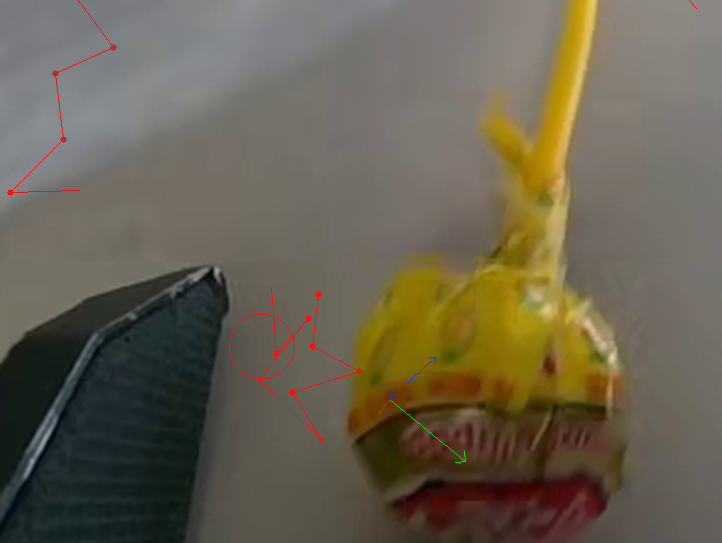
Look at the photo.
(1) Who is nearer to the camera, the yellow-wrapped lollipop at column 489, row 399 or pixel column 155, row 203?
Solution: The yellow-wrapped lollipop at column 489, row 399
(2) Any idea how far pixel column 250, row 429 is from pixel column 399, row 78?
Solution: 4.5cm
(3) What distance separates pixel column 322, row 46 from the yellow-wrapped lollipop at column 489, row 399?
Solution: 5.5cm
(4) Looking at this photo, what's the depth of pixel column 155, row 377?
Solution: 8.4cm
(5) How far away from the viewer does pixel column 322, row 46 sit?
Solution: 12.0cm
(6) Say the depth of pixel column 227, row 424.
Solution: 10.2cm
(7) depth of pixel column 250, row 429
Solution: 10.2cm
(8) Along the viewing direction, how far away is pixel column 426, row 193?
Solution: 11.2cm
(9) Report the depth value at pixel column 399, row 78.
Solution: 11.8cm
